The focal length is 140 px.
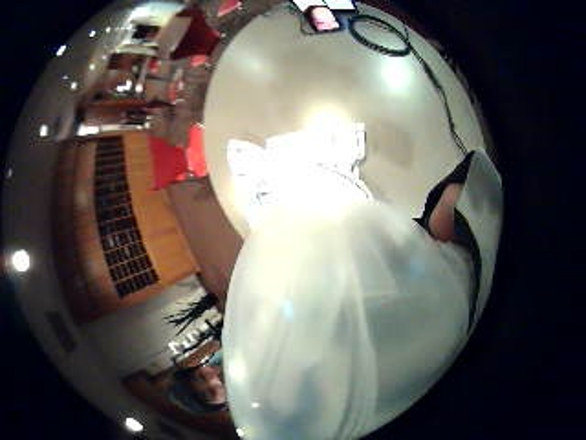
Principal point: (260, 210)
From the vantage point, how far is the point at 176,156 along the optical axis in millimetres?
1134

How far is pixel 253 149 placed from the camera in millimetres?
300

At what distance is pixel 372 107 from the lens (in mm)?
175

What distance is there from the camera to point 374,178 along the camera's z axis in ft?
0.70

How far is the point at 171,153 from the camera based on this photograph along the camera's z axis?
3.564 feet
